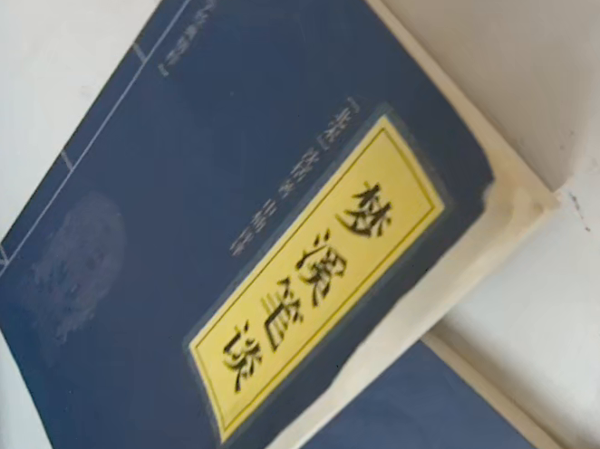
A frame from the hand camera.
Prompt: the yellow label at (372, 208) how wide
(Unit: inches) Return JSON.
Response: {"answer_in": 1.2}

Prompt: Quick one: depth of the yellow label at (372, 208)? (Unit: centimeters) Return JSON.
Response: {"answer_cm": 16.8}

